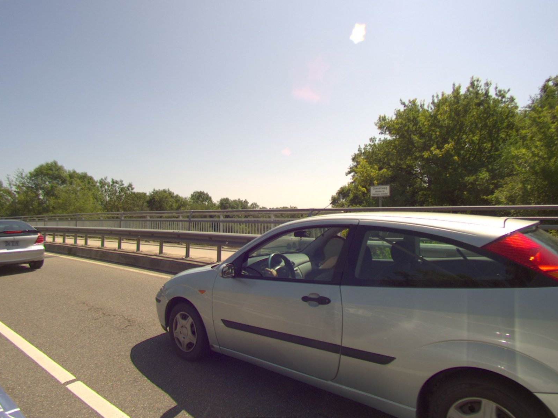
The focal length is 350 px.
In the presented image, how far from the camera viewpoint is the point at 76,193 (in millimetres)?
42944

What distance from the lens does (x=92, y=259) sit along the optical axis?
11.4m

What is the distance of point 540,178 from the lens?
1461 centimetres

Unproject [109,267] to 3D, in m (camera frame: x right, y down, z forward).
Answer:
(-4.73, 1.59, 9.46)

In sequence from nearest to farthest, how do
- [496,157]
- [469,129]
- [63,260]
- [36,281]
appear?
[36,281] < [63,260] < [496,157] < [469,129]

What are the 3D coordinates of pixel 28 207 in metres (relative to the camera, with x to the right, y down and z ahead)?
(-33.75, -0.25, 45.13)

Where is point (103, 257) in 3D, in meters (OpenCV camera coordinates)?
(-5.74, 1.53, 11.06)

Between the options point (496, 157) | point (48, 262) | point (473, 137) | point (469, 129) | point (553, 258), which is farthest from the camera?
point (469, 129)

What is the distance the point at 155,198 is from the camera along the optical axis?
67.3m

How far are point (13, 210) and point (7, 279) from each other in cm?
4735

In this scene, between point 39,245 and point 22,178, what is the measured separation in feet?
154

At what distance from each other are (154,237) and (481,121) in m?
20.5

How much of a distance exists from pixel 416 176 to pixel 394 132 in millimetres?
4767

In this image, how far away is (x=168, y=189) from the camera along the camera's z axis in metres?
69.5

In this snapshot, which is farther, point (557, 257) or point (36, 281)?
point (36, 281)

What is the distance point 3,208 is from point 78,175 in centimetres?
1420

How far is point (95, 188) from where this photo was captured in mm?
49548

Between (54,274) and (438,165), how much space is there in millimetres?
20928

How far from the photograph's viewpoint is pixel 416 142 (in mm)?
21374

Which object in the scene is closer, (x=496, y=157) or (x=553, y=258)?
(x=553, y=258)

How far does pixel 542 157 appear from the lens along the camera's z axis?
1417 cm

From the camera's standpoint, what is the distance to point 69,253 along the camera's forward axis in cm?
1286

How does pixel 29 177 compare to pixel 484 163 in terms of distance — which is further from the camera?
pixel 29 177
